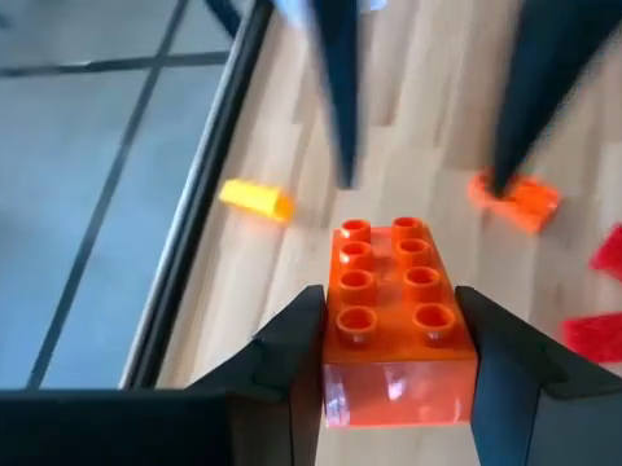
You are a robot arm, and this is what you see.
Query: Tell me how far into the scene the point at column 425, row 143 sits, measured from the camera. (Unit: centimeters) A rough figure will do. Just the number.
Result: 38
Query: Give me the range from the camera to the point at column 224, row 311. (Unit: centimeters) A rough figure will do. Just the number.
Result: 41
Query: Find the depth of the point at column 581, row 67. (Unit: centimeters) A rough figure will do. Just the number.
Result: 8
